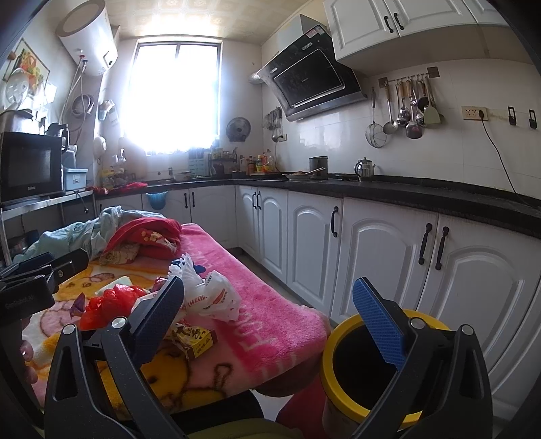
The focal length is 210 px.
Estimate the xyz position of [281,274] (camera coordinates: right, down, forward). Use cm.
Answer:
(7.9, 34.2, 130.8)

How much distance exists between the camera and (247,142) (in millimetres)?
2332

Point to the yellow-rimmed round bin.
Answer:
(342, 388)

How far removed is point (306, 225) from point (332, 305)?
41.1cm

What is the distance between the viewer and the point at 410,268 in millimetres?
531

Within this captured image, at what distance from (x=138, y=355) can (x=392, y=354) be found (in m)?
0.103

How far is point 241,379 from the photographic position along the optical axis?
0.198 metres

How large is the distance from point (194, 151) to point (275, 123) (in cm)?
94.6

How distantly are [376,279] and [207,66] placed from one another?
2809mm

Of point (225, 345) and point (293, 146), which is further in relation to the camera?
point (293, 146)

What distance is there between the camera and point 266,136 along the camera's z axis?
232.3 centimetres

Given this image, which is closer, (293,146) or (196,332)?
(196,332)

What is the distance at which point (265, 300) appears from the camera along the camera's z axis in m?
0.366

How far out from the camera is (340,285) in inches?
32.81

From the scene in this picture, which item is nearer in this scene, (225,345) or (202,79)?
(225,345)

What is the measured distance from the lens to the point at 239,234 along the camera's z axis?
1.895 metres

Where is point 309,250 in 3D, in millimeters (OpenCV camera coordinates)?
(202, 144, 1012)

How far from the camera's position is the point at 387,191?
573 millimetres
